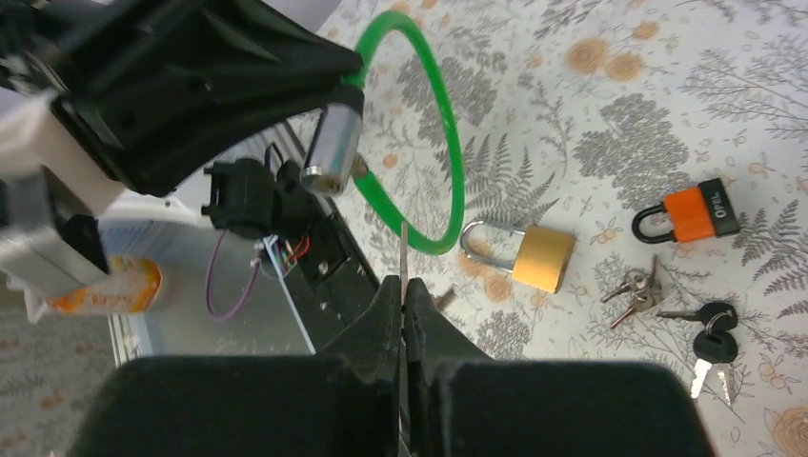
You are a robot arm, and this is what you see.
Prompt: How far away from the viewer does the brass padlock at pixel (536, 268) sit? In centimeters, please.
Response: 39.1 cm

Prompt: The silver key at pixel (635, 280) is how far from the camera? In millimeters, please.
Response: 358 mm

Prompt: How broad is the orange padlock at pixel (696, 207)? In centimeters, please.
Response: 4.1 cm

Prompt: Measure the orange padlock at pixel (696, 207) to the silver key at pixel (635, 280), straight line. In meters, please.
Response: 0.077 m

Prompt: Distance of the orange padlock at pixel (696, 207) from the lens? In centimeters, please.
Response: 32.7 cm

